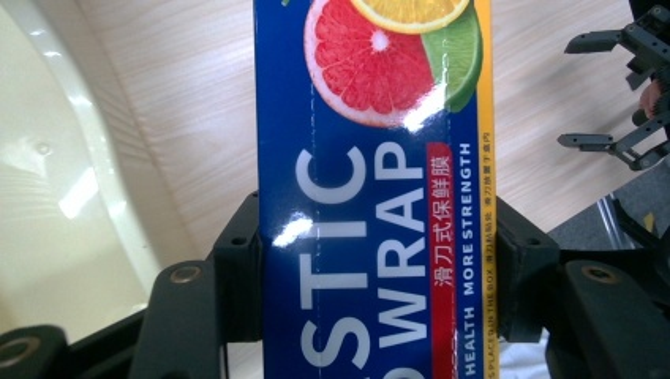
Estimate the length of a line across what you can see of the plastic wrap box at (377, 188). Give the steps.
Physical size: about 5.4 cm
Endpoints: (259, 192), (493, 186)
Size in pixels = sqrt((493 - 259)^2 + (192 - 186)^2) = 234 px
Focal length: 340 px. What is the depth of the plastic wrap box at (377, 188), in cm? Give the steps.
Depth = focal length * physical size / size in pixels = 340 * 5.4 / 234 = 7.8 cm
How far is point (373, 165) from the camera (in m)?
0.078
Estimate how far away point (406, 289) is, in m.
0.078
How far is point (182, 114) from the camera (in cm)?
29.3
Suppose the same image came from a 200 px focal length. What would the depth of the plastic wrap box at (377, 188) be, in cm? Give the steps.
Depth = focal length * physical size / size in pixels = 200 * 5.4 / 234 = 4.6 cm
